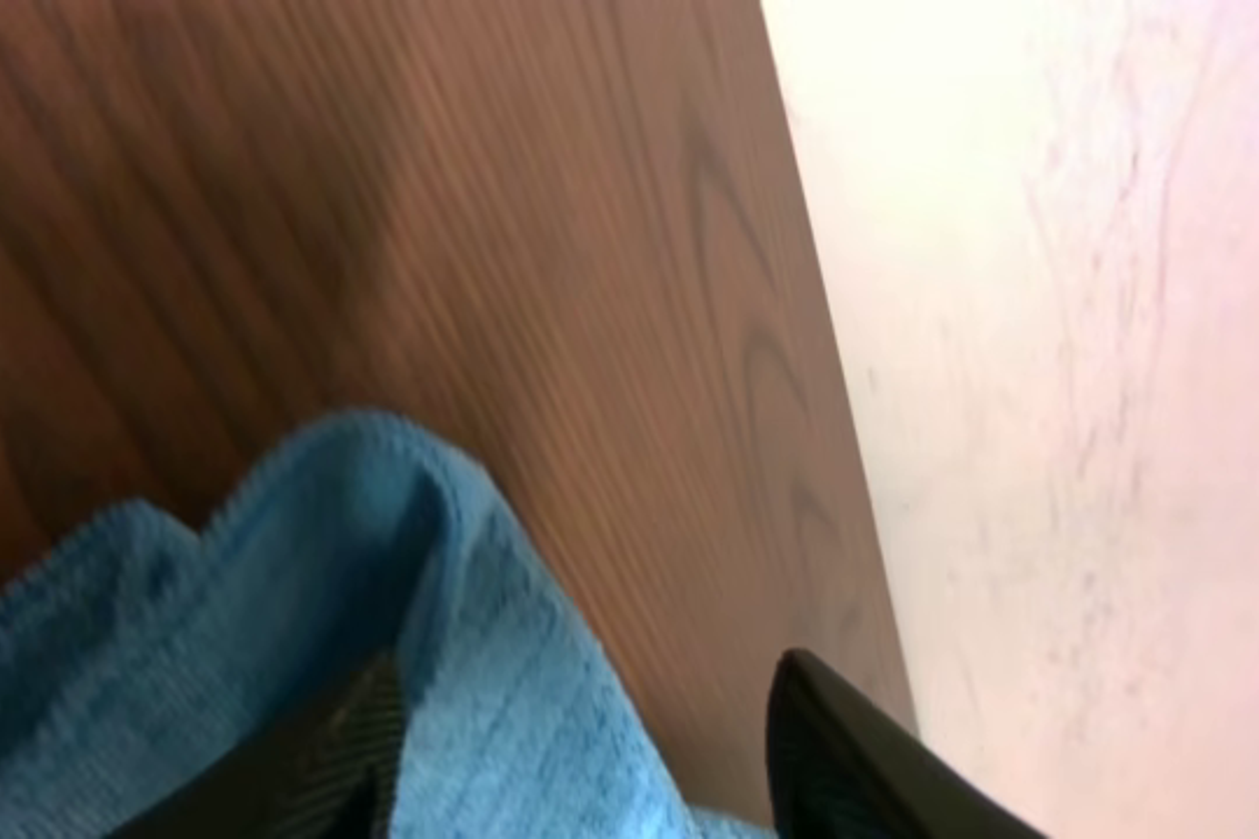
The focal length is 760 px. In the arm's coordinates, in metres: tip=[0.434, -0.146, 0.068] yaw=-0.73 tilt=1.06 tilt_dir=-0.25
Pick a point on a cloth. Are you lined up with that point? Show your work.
Cloth: at (166, 632)
Going straight down, the gripper lands at: (208, 592)
Offset right in the picture: about -0.016 m
Offset up in the picture: about 0.000 m
Picture right, in the arm's axes = (cos(yaw), sin(yaw)) = (cos(-0.73), sin(-0.73)) = (0.745, -0.667)
Picture up, in the arm's axes = (-sin(yaw), cos(yaw)) = (0.667, 0.745)
Move = offset right * picture right + offset up * picture up = -0.016 * (0.745, -0.667) + 0.000 * (0.667, 0.745) = (-0.012, 0.011) m
Target = tip + move = (0.434, -0.146) + (-0.012, 0.011) = (0.422, -0.135) m
Distance to move = sqrt((-0.012)^2 + 0.011^2) = 0.016 m
Lined up (within 0.02 m)? 0.016 < 0.02, so yes
